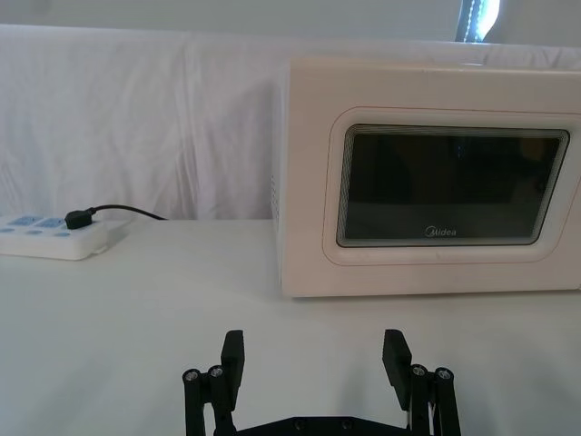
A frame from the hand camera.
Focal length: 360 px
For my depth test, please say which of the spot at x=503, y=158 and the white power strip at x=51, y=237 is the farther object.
the white power strip at x=51, y=237
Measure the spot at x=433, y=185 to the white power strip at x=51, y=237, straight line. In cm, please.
48.0 centimeters
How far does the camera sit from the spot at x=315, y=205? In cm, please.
36.2 centimeters
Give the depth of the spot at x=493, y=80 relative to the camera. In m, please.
0.327 meters
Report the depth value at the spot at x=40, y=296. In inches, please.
15.6 inches
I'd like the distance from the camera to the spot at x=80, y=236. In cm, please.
47.8 centimeters
